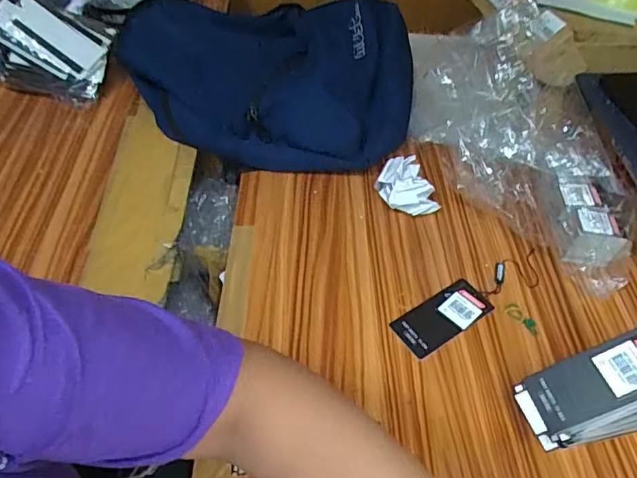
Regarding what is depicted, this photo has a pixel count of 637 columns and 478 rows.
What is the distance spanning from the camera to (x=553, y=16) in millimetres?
671

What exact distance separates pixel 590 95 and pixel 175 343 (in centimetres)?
62.1

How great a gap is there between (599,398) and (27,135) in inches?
31.03

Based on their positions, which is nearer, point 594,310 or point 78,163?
point 594,310

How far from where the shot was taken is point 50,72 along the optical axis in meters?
0.72

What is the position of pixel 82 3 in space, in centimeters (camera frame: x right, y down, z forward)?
(-38.2, -38.1, 81.7)

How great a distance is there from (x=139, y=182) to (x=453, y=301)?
0.41m

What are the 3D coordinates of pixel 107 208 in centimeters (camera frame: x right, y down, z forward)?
(-26.6, -3.9, 63.4)

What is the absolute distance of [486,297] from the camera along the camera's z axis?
1.787 ft

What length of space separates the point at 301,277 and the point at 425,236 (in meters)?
0.17

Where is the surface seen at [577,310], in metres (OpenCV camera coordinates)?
(0.289, 0.080, 0.558)

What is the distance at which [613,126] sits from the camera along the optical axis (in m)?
0.62

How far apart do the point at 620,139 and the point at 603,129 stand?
3.0cm

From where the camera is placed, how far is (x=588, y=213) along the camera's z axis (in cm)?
56.7

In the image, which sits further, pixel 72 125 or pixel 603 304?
pixel 72 125

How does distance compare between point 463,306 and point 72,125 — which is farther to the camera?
point 72,125

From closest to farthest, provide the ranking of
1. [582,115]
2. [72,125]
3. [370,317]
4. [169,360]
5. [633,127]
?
[169,360] → [370,317] → [633,127] → [582,115] → [72,125]

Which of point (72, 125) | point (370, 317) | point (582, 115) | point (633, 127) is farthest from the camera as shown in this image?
point (72, 125)

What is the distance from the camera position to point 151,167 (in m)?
0.66

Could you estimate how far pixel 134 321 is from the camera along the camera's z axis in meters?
0.27

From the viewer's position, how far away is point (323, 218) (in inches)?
23.17

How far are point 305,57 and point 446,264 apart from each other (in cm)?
39.9

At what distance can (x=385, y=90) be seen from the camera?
0.74 meters
